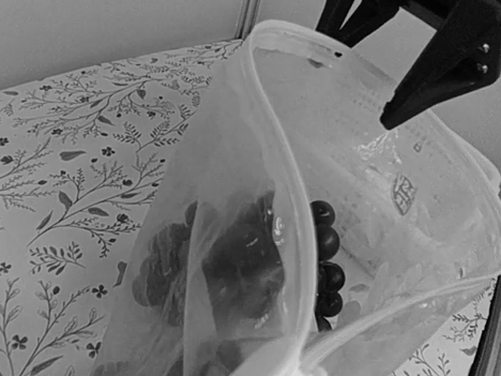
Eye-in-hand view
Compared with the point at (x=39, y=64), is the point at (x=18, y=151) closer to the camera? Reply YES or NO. YES.
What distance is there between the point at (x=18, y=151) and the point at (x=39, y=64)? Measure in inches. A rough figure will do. 8
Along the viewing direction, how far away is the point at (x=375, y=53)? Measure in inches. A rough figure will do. 27
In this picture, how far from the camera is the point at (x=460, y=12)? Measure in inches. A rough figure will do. 5
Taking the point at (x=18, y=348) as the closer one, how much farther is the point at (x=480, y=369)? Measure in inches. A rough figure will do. 3
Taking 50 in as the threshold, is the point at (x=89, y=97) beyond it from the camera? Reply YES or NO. NO.
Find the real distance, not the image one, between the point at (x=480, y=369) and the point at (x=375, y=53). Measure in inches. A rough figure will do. 24
